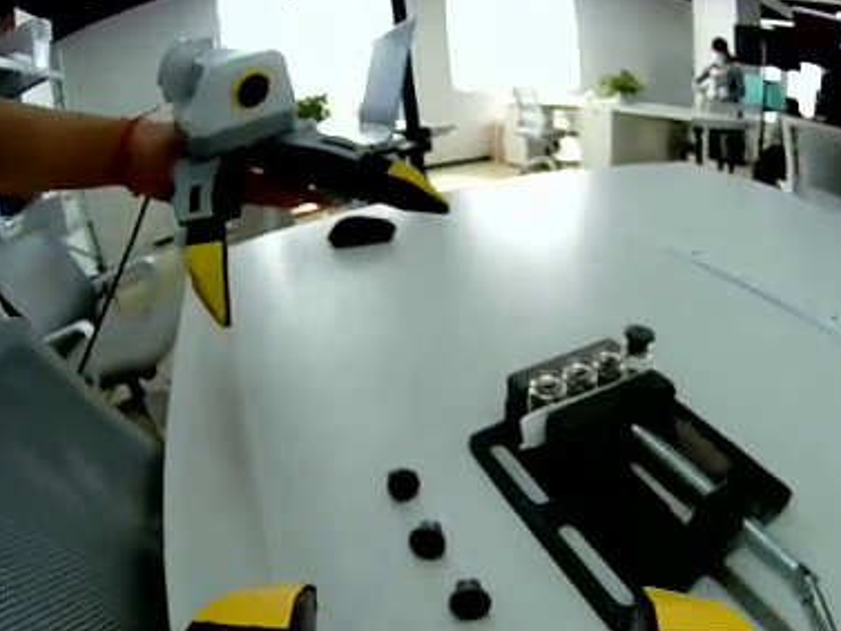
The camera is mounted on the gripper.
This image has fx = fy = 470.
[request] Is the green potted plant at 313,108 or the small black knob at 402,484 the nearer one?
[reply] The small black knob is nearer.
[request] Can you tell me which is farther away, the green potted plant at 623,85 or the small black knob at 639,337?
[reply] That's the green potted plant.
